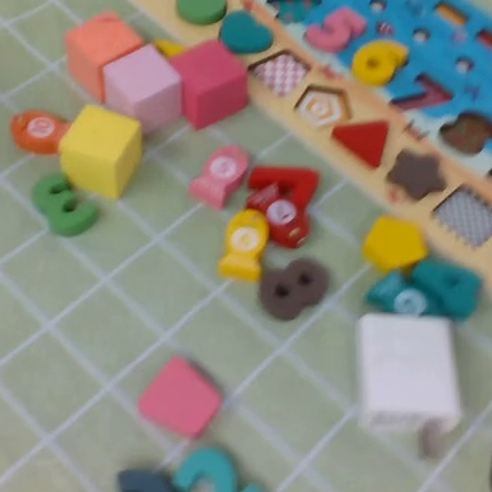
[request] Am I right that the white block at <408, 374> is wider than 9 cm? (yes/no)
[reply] No.
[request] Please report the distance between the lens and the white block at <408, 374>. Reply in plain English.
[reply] Relative to the camera, the white block at <408, 374> sits at a depth of 404 mm.
